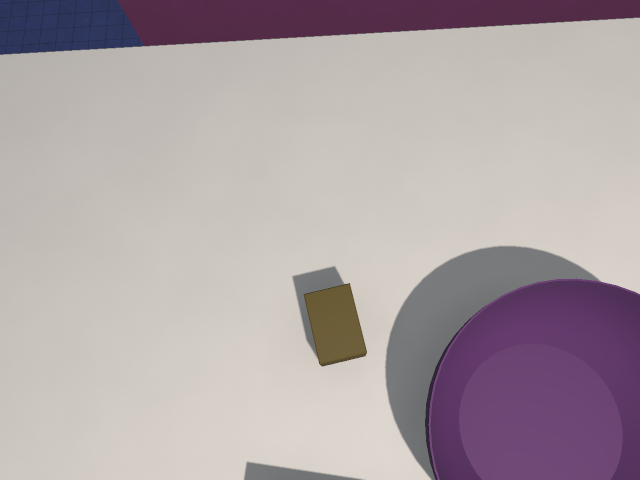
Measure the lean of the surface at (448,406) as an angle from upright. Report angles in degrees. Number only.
40

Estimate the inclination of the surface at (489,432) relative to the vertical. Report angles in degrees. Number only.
90

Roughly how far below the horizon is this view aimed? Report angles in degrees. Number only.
74

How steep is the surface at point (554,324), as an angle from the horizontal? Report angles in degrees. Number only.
54

